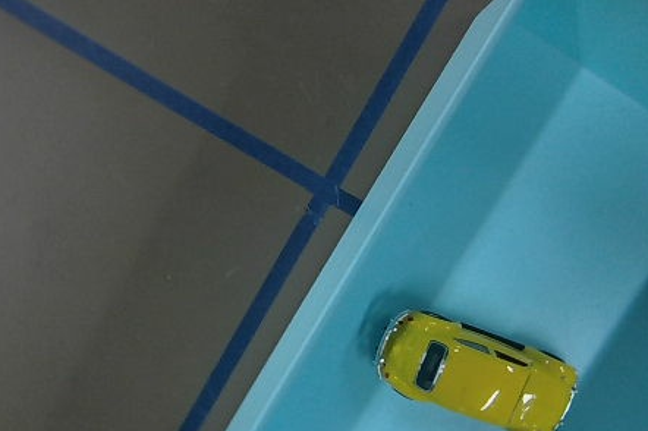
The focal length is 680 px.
(1) What's the overall length of the car?
Solution: ~4.2 in.
